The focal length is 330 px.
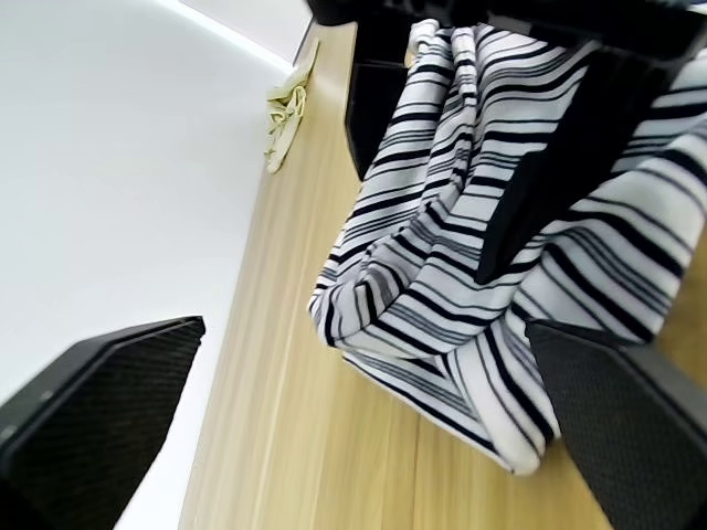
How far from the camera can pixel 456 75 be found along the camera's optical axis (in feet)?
0.584

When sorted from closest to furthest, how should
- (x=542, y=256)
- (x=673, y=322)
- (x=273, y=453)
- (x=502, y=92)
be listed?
(x=673, y=322), (x=542, y=256), (x=502, y=92), (x=273, y=453)

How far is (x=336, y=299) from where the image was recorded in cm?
18.0

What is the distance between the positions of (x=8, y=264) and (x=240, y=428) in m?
0.501

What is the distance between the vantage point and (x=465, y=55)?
0.176 metres

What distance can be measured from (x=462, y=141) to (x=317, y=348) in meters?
0.205

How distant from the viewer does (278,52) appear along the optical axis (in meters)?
0.822

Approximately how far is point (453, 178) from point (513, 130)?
3.1 cm

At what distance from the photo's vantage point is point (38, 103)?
1.979ft

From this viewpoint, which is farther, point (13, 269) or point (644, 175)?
point (13, 269)

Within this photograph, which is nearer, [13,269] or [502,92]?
[502,92]

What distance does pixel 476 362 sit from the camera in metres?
0.135

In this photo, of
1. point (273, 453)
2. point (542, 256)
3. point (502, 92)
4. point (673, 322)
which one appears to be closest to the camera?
point (673, 322)

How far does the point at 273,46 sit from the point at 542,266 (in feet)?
3.090

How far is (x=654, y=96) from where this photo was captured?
3.90 inches

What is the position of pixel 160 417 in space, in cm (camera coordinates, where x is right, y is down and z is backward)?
(-4.4, 2.8, -7.4)

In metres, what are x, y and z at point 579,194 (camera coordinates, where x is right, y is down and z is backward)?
(0.074, -0.032, -0.113)

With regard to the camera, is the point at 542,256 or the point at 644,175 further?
the point at 542,256

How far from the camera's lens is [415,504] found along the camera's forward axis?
166 mm

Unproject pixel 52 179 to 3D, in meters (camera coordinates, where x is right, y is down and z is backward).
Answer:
(-0.557, -0.200, -0.602)

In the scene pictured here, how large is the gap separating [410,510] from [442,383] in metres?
0.074

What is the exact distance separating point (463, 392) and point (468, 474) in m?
0.038

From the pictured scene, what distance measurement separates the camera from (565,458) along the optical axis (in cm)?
11.3
